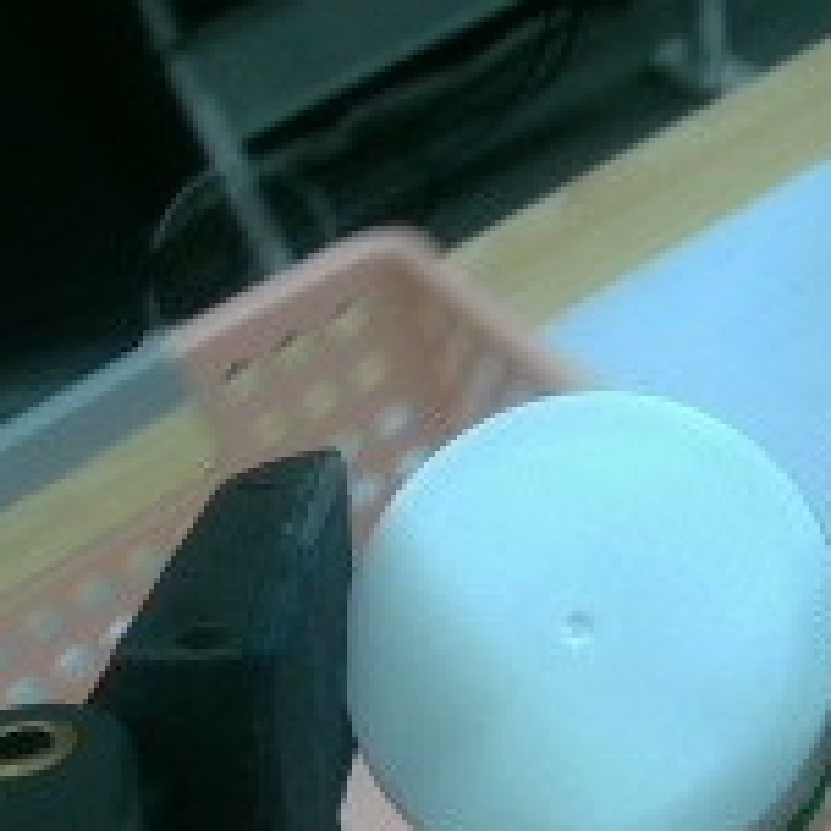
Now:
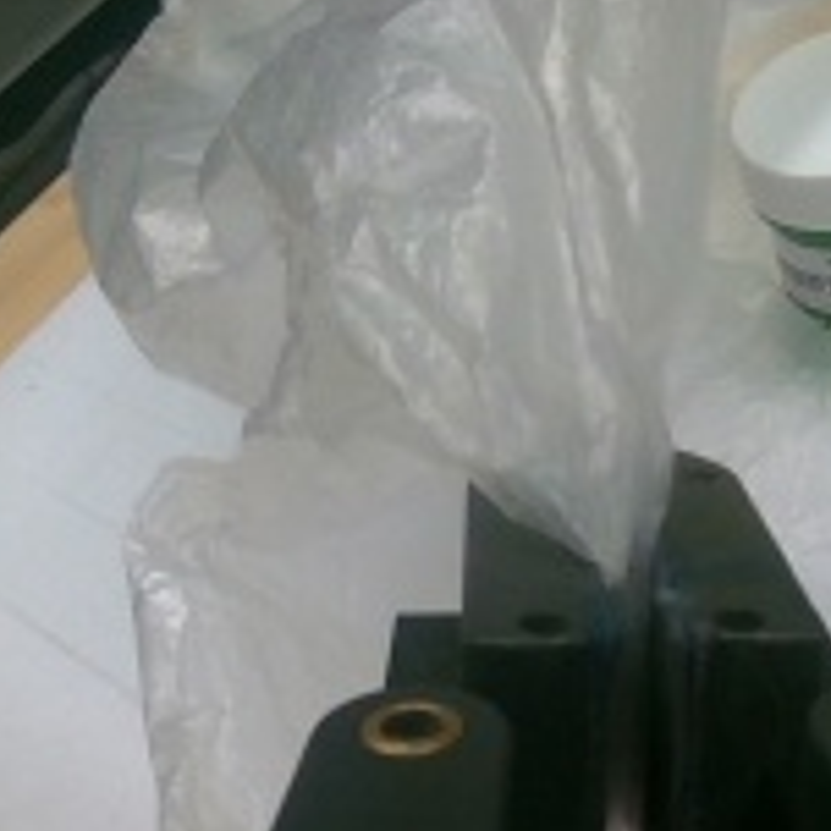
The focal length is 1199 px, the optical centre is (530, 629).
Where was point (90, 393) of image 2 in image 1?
[782, 280]
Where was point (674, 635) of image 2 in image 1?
on the gripper
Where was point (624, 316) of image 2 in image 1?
out of view
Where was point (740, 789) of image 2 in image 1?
on the gripper
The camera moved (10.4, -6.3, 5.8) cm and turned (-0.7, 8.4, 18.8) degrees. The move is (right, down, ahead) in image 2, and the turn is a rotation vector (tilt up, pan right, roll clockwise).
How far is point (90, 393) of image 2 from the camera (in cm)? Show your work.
Same point in image 1: (782, 280)
Lens distortion: small
Corrected for the turn = (782, 280) rotated by (0.7, -8.4, -18.8) degrees = (480, 235)
Shift in x = 480 - 90 = 390 px
Pixels from centre = 480 - 530 = -50 px
Depth = (focal length · move right - pixels from centre · move ahead) / shift = (1199 · 10.4 - (-50) · 5.8) / 390 = (12469.6 - (-290)) / 390 = 12759.6 / 390 = 32.7 cm
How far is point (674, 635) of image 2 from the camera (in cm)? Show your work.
Same point in image 1: it moves with the camera, so can't triangulate
Depth ≈ 9.2 cm
